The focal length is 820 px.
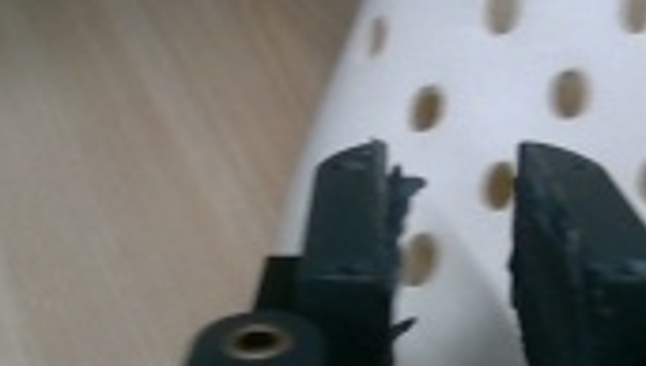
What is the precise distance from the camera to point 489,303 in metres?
0.128

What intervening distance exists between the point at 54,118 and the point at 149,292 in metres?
0.075

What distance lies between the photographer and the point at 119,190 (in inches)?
9.45

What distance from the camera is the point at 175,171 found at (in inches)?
9.39

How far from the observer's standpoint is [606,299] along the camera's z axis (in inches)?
2.84

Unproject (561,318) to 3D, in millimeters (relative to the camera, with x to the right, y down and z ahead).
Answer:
(24, 14, 80)

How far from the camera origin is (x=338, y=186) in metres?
0.093

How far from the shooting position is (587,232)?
3.14 inches

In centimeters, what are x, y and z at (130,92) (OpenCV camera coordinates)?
(-5.9, -2.8, 26.0)

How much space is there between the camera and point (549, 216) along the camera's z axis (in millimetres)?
88

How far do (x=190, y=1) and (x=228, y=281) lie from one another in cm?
10.7

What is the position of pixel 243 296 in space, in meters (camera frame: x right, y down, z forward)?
(-0.020, 0.029, 0.212)

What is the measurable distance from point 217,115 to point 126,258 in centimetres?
5.0

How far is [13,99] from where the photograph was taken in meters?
0.270

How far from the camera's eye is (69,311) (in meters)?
0.222

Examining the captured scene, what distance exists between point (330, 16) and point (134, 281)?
0.330 feet
